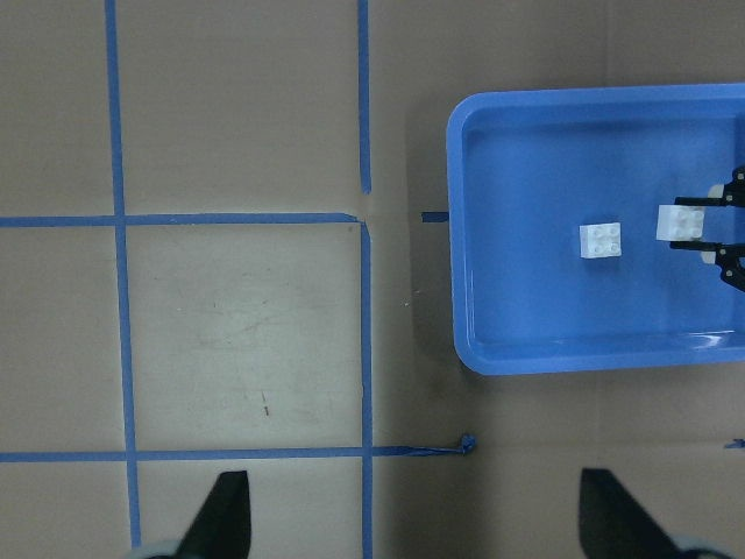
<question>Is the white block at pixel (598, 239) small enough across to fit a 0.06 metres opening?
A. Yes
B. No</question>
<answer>A</answer>
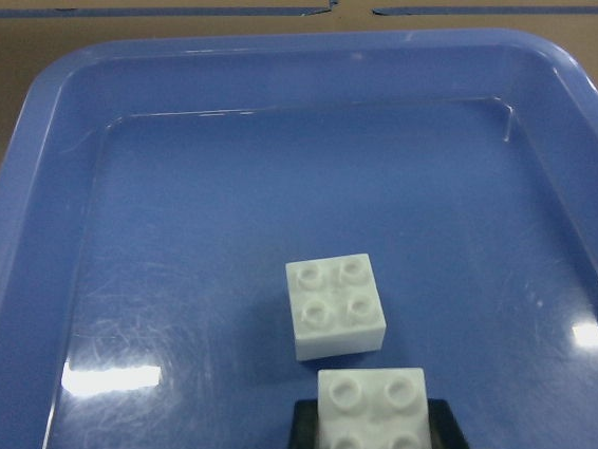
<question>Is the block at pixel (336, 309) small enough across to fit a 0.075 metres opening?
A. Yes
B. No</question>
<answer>A</answer>
